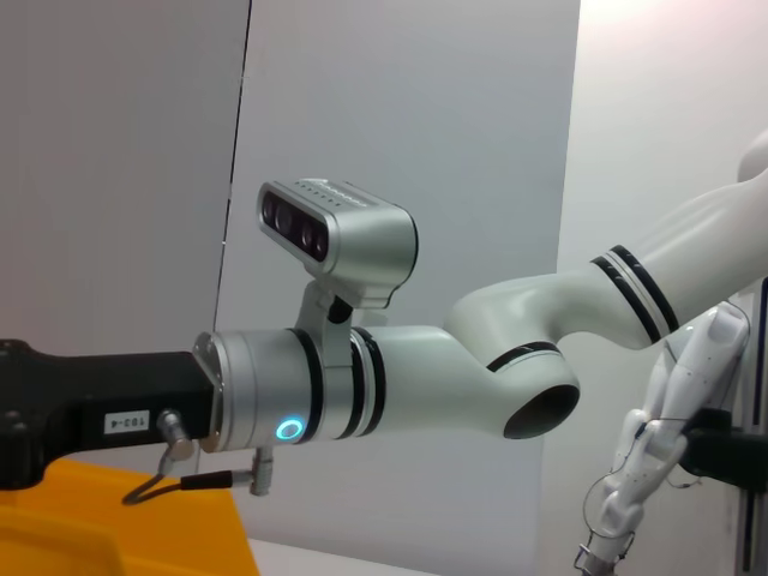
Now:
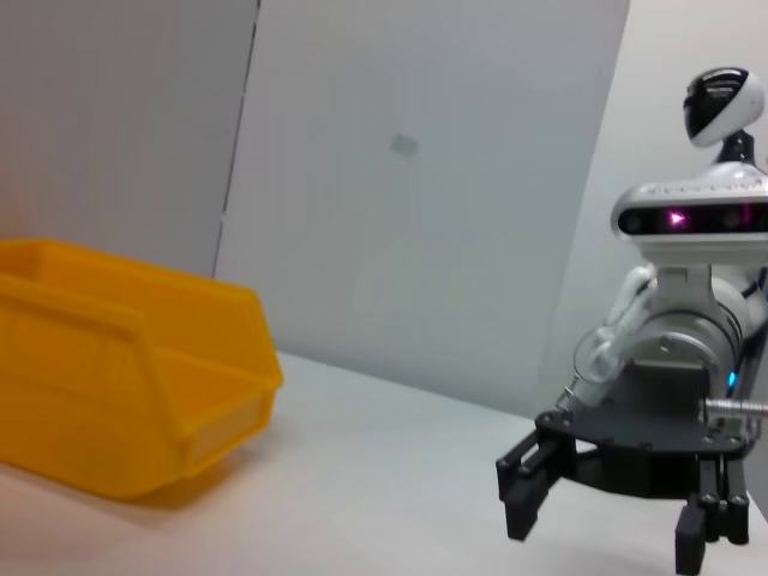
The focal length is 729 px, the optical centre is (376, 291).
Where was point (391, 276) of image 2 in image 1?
[374, 451]
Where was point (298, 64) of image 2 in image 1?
[269, 257]
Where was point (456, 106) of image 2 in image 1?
[419, 282]
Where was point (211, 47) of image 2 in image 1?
[186, 252]
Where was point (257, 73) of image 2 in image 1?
[231, 269]
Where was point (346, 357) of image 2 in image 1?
[335, 540]
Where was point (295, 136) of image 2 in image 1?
[270, 323]
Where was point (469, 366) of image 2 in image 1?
[462, 538]
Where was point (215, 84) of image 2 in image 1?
[191, 284]
